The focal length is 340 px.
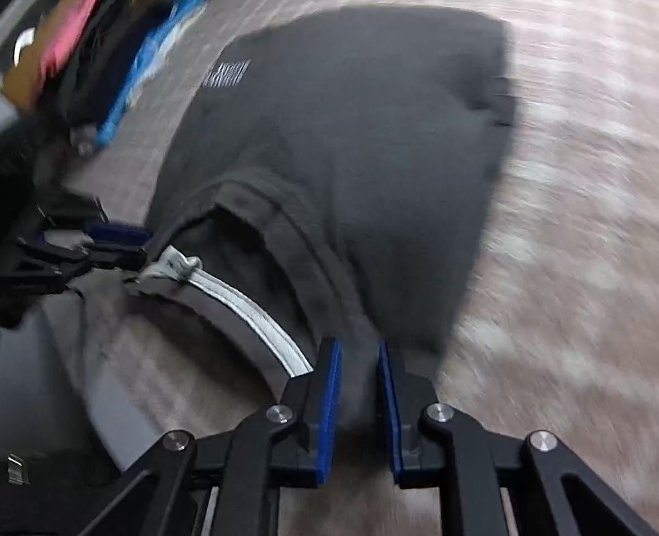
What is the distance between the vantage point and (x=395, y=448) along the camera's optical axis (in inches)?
2.81

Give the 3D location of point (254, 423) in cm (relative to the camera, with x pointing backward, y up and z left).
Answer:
(-7.6, -3.8, 1.9)

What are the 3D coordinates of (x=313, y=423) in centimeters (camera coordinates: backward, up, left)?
(-7.8, -3.8, 0.5)

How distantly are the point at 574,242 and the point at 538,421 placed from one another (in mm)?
87

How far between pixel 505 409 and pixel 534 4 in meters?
0.296

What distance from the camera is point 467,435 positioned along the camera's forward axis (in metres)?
0.068

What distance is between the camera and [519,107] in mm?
166

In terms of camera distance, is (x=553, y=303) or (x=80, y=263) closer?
(x=553, y=303)

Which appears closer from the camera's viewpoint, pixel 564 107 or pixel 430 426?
pixel 430 426

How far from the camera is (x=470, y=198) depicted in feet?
0.525

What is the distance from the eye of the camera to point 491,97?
0.572ft

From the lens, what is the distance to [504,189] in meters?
0.158

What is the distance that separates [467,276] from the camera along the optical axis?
0.508ft

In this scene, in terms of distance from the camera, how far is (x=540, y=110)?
0.159m

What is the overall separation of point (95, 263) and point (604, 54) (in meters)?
0.414

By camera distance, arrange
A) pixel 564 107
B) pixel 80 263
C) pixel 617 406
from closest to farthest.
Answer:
pixel 617 406, pixel 564 107, pixel 80 263

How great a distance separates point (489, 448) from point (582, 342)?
3.87 inches

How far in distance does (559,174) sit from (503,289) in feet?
0.232

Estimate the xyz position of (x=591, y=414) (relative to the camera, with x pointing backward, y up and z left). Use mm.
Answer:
(-109, -68, -115)

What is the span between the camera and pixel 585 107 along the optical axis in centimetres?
14.5

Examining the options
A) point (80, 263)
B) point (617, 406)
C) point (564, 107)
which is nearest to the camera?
point (617, 406)

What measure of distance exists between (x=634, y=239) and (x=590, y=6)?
0.216 m
